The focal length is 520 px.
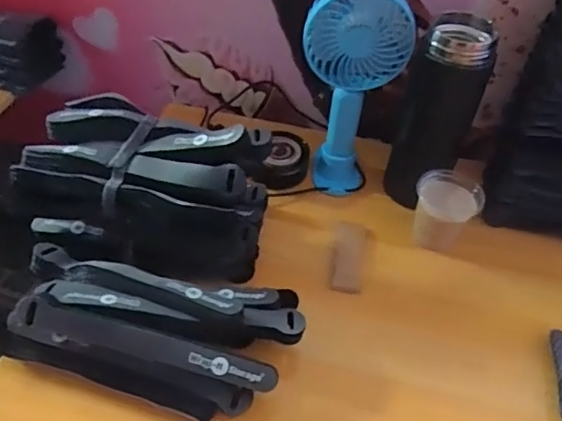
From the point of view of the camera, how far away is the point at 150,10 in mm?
682

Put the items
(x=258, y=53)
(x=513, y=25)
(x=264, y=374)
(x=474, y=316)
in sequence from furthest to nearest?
(x=258, y=53) → (x=513, y=25) → (x=474, y=316) → (x=264, y=374)

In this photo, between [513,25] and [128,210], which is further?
[513,25]

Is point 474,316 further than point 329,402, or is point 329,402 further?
point 474,316

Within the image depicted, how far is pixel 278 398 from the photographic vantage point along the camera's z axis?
0.42 metres

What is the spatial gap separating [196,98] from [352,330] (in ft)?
1.40

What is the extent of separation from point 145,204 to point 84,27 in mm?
404

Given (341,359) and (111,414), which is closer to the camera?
(111,414)

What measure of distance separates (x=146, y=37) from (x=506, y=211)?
0.51 metres

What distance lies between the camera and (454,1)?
22.43 inches

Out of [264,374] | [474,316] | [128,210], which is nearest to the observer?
[264,374]

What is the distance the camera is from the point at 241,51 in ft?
2.20

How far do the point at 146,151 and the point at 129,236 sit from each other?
0.08 meters

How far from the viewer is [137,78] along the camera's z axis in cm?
74.1

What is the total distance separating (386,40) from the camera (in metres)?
0.52

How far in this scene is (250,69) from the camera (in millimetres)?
683

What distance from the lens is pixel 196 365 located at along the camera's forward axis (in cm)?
39.3

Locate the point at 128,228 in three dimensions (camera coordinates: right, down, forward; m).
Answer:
(-0.136, 0.016, 0.462)

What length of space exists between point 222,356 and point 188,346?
0.090 feet

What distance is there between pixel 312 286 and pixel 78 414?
8.96 inches

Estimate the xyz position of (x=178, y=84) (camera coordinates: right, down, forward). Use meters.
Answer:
(-0.146, -0.179, 0.734)

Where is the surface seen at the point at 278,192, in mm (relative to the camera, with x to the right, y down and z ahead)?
(-3, -20, 597)

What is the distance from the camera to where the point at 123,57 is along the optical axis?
729 mm
